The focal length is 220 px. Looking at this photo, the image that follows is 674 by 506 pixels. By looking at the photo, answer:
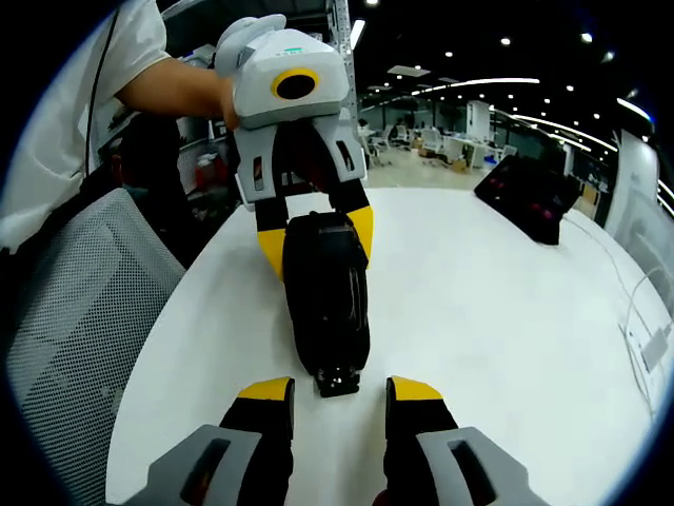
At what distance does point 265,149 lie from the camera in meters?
0.139

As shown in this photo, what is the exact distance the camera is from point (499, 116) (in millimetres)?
3279

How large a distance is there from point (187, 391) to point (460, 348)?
212mm

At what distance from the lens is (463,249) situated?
0.819ft

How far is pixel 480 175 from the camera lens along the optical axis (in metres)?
3.232

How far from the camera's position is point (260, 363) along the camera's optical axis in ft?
0.487

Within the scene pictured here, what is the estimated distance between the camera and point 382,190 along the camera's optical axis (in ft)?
1.437

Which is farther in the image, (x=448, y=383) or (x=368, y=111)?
(x=368, y=111)

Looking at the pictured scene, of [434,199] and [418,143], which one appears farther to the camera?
[418,143]

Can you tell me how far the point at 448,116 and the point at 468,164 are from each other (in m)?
1.978

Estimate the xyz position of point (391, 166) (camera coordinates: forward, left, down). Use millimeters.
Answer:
(3589, -912, -1822)

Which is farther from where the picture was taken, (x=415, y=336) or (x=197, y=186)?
(x=197, y=186)

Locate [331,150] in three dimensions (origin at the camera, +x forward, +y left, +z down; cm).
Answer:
(14.8, 0.6, -8.7)

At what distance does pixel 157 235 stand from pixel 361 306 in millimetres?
319

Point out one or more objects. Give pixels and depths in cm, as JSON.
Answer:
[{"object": "blade hook", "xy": [337, 380], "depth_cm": 12.1}]

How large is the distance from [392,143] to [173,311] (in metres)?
5.301

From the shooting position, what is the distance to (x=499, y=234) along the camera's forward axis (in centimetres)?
27.7

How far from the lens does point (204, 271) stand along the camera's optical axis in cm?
24.7
